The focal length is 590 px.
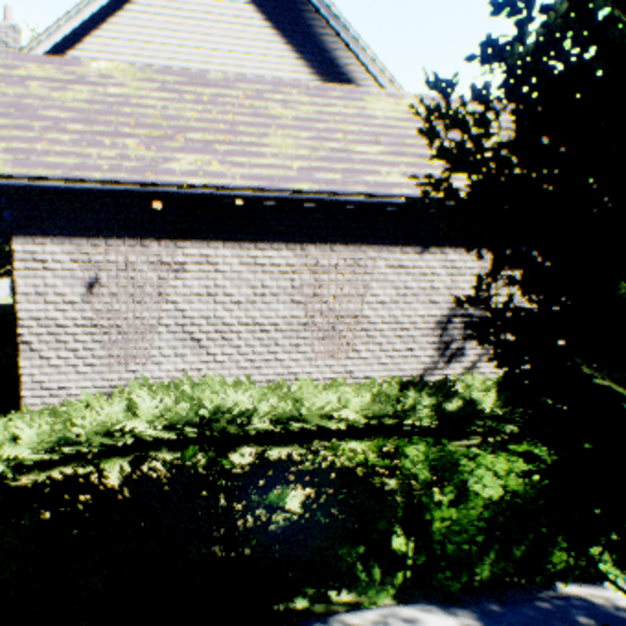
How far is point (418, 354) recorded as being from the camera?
35.6ft

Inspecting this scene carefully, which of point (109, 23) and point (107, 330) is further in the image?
point (109, 23)

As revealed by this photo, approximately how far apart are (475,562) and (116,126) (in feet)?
26.1

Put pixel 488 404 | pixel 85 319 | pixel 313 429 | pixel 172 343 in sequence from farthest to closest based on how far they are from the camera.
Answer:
pixel 488 404
pixel 313 429
pixel 172 343
pixel 85 319

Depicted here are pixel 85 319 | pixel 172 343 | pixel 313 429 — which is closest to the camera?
pixel 85 319

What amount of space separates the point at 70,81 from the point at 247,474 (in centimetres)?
744

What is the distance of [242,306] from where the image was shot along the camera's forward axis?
9414 mm

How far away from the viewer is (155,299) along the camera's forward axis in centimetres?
883

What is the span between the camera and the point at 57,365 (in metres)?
8.25

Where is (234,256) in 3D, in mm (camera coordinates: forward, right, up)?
(9312, -1260, 834)

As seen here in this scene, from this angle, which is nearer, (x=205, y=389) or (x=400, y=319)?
(x=205, y=389)

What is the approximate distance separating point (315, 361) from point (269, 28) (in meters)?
10.9

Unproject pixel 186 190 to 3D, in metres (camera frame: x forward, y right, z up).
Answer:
(8.50, -1.82, 1.69)

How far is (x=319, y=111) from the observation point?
11.6 m

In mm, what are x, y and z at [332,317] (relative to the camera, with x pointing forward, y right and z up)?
(10094, 259, -126)

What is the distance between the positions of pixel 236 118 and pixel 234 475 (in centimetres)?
689

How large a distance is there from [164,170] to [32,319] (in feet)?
9.53

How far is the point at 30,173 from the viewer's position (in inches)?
306

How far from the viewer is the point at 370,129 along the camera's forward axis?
38.2ft

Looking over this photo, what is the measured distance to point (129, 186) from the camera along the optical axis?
8.15 metres

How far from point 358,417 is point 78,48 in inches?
465

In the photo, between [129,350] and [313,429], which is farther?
[313,429]

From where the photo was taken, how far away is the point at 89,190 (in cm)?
795
